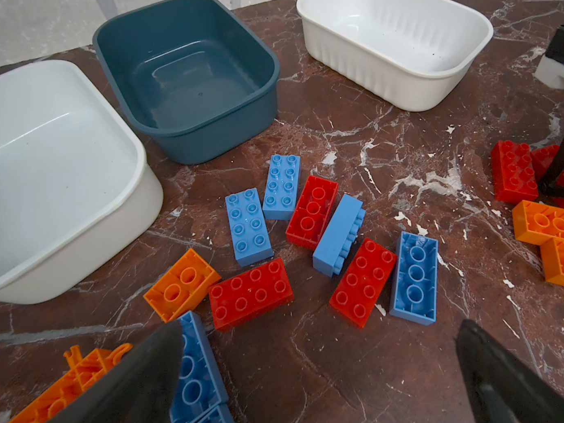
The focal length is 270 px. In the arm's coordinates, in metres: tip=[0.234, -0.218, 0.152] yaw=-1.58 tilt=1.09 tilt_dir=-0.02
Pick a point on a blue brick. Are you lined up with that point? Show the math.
Blue brick: pixel (243, 203)
Spot straight below the gripper: (315, 370)
Offset right in the image: about -0.070 m
Offset up in the image: about 0.127 m
Image right, in the arm's axes = (cos(yaw), sin(yaw)) = (cos(-1.58), sin(-1.58)) = (-0.009, -1.000)
Image up, in the arm's axes = (-sin(yaw), cos(yaw)) = (1.000, -0.009)
Move = offset right * image right + offset up * image up = -0.070 * (-0.009, -1.000) + 0.127 * (1.000, -0.009) = (0.128, 0.069) m
New position = tip + move = (0.234, -0.218) + (0.128, 0.069) = (0.362, -0.149) m
Distance to move = sqrt(0.128^2 + 0.069^2) = 0.145 m
Lined up (within 0.02 m)? 0.145 >= 0.02, so no
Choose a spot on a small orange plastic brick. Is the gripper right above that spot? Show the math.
Small orange plastic brick: pixel (180, 290)
Spot straight below the gripper: (315, 370)
Offset right in the image: about -0.109 m
Offset up in the image: about 0.051 m
Image right, in the arm's axes = (cos(yaw), sin(yaw)) = (cos(-1.58), sin(-1.58)) = (-0.009, -1.000)
Image up, in the arm's axes = (-sin(yaw), cos(yaw)) = (1.000, -0.009)
Move = offset right * image right + offset up * image up = -0.109 * (-0.009, -1.000) + 0.051 * (1.000, -0.009) = (0.052, 0.109) m
New position = tip + move = (0.234, -0.218) + (0.052, 0.109) = (0.286, -0.109) m
Distance to move = sqrt(0.052^2 + 0.109^2) = 0.121 m
Lined up (within 0.02 m)? 0.121 >= 0.02, so no
